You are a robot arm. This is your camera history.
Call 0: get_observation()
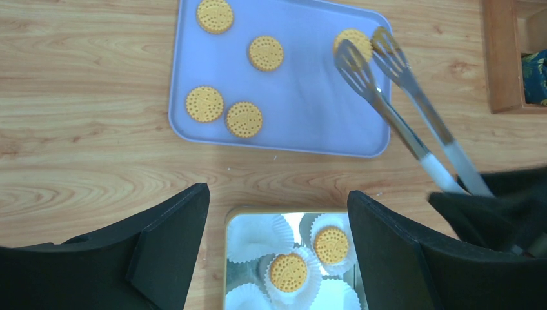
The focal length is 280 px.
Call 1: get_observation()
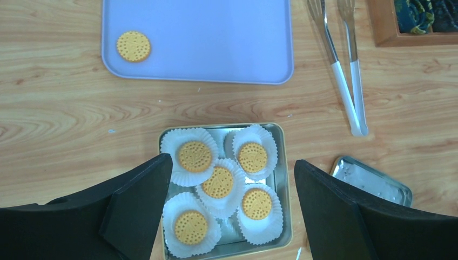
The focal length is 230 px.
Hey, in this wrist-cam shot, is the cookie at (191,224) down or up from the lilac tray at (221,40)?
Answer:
Down.
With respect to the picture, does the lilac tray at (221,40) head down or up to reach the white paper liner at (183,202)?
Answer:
Down.
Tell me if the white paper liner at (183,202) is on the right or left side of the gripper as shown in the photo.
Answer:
Left.
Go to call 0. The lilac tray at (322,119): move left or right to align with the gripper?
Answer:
Left.
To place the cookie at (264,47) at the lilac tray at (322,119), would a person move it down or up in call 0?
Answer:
Down.
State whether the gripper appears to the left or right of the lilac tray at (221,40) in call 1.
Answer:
Right.
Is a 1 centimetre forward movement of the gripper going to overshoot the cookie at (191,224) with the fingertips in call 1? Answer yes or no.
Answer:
No.
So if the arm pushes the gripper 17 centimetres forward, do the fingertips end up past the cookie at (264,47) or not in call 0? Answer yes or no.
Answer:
No.
